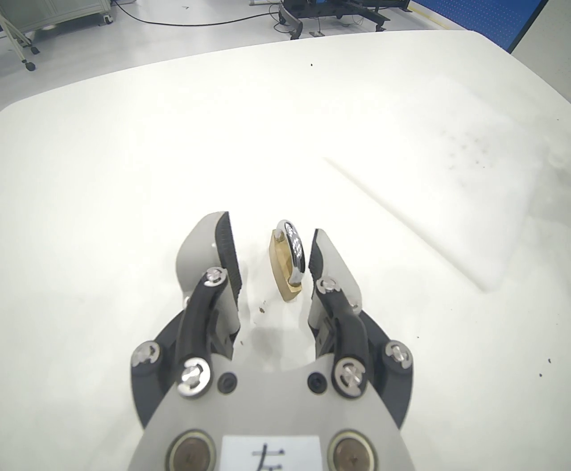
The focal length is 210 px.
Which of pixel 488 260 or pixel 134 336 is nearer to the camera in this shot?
pixel 134 336

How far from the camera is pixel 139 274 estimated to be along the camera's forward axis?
16.4 cm

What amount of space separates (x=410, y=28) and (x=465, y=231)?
10.787 ft

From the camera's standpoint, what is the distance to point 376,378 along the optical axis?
69 millimetres

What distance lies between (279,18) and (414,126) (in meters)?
2.645

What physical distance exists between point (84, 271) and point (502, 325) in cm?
35.4

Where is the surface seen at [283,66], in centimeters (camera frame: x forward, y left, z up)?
(29.3, -0.9, 24.1)

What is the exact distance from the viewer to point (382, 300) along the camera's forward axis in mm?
171

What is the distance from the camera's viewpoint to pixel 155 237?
0.581 feet

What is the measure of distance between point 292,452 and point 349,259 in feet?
0.495

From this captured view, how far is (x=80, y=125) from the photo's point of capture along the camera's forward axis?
21.9cm

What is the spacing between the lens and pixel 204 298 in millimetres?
85

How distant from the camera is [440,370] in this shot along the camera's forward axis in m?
0.153

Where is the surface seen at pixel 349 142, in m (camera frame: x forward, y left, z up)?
(0.241, -0.083, 0.107)

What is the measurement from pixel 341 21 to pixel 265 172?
2.885 meters

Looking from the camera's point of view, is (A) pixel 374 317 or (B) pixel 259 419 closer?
(B) pixel 259 419

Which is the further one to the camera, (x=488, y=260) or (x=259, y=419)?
(x=488, y=260)

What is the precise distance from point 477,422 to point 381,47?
0.516 m

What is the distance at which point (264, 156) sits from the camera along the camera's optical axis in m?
0.222

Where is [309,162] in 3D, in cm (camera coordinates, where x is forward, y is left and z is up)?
(22.3, -3.4, 7.7)

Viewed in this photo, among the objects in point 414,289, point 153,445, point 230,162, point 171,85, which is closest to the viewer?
point 153,445

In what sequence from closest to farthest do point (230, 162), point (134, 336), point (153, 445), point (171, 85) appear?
point (153, 445) → point (134, 336) → point (230, 162) → point (171, 85)

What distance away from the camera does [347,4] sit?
73.29 inches
